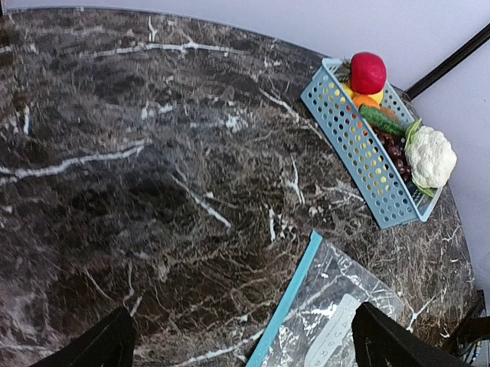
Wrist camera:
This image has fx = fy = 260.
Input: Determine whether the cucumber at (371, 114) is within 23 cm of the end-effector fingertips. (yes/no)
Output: No.
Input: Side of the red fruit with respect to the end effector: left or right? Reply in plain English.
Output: For the red fruit, it's right.
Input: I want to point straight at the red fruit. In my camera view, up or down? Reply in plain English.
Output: Head up to aim at the red fruit.
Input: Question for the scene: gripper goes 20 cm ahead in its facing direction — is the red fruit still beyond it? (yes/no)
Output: Yes.
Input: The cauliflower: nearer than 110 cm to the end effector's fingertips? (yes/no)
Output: Yes.
